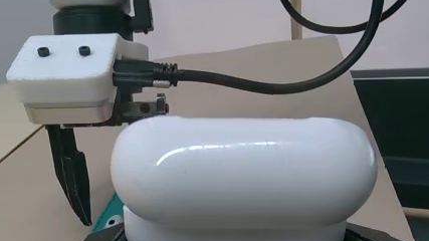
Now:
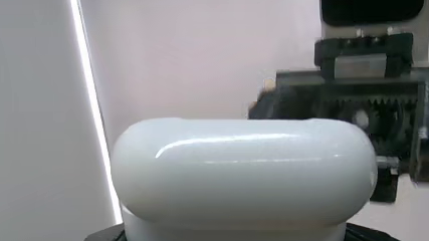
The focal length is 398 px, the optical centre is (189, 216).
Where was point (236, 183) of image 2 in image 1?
moved
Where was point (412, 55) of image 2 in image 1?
out of view
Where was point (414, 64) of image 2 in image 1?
out of view
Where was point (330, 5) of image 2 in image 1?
out of view
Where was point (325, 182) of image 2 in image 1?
moved
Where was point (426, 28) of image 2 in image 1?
out of view
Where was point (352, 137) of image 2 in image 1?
on the gripper
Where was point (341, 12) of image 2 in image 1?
out of view
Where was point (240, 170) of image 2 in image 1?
moved
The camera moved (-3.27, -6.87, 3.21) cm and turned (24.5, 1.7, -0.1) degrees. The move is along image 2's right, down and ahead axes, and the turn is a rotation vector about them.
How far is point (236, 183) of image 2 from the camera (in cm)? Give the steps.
Same point in image 1: it moved, so can't triangulate
Depth by eye ≈ 7.2 cm
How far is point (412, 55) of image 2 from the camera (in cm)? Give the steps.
Same point in image 1: out of view, so can't triangulate
Depth by eye ≈ 15.0 cm
